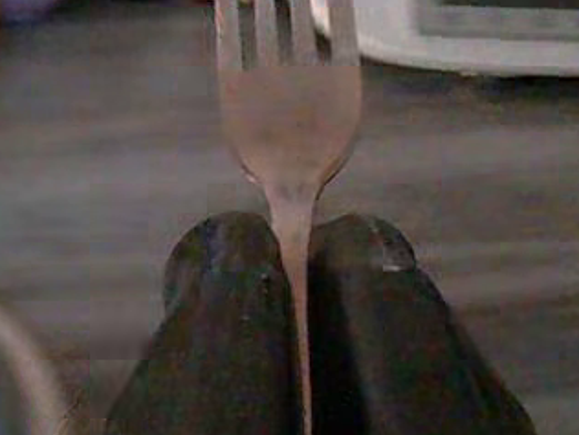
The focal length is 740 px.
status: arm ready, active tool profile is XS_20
Q1. Say the depth of the fork at [292, 118]. Reply in plain English.
A1. The fork at [292, 118] lies at roughly 4.3 inches from the camera.

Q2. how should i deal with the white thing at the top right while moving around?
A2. keep clear of it so you don't bump it.

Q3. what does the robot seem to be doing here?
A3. it seems to be gripping a fork by its handle, maybe to pick it up or move it.

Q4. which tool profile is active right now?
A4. the active tool profile is XS_20.

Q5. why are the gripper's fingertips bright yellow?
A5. they're not, they're black

